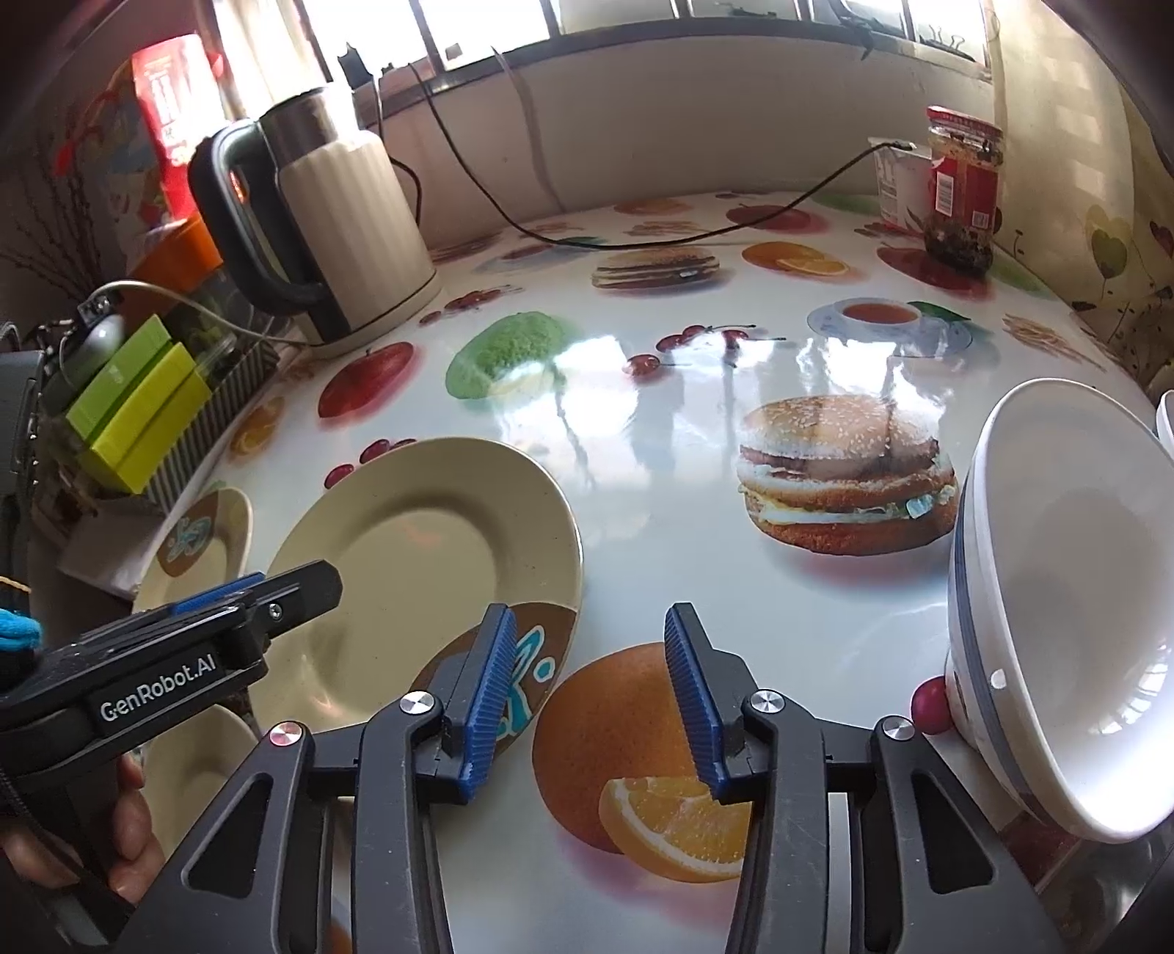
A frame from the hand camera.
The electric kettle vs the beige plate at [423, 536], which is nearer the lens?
beige plate
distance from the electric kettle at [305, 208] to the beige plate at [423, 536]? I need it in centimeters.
28.4
